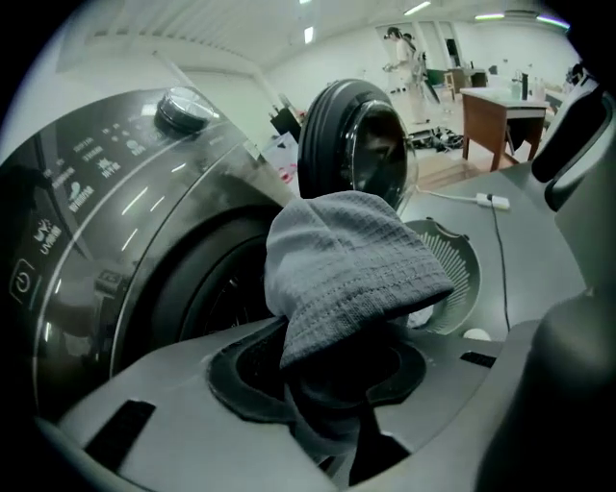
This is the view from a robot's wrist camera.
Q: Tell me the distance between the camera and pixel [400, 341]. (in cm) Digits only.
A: 6.3
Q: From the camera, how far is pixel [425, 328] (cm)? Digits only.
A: 40.1
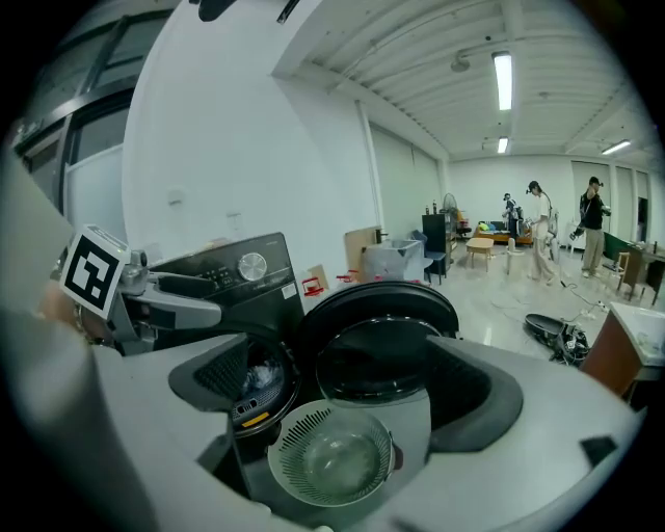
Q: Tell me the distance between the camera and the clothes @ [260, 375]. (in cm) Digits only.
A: 51.5
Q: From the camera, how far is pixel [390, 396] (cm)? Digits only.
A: 37.8
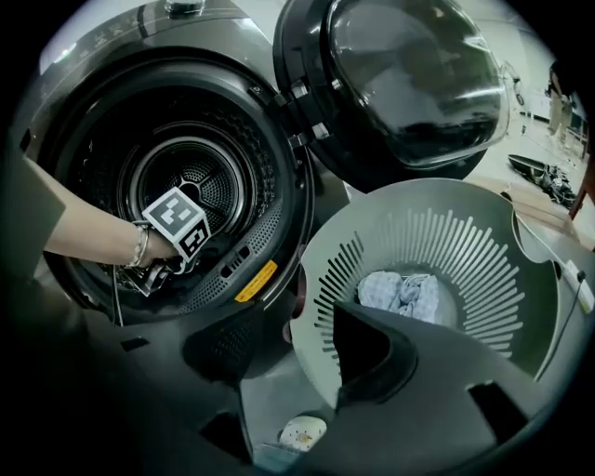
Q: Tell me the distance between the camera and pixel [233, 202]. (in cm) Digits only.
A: 61.2
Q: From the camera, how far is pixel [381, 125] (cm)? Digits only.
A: 12.7
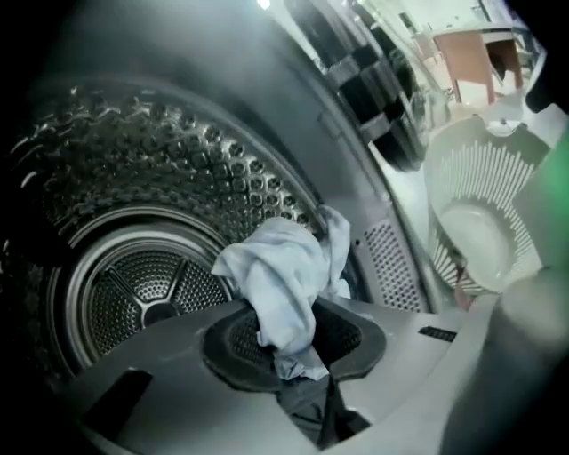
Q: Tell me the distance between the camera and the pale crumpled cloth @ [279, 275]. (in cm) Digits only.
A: 8.1
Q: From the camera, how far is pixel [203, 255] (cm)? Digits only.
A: 36.3
